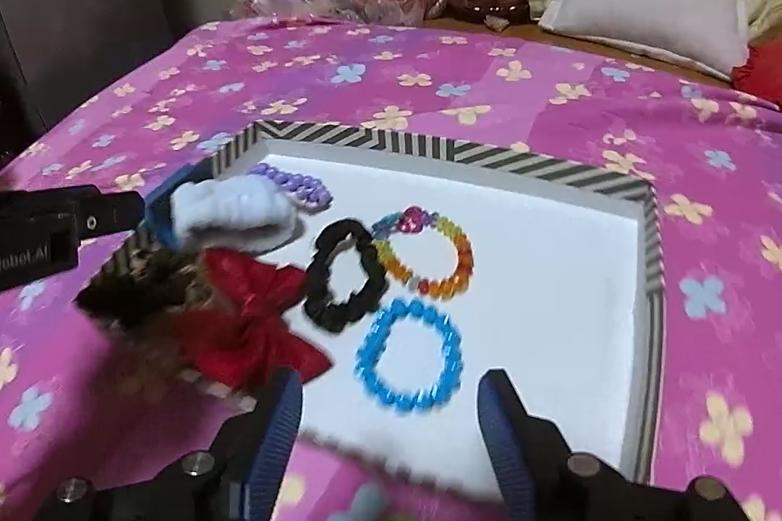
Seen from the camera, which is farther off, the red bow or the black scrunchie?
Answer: the black scrunchie
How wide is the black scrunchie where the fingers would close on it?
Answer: 5.1 cm
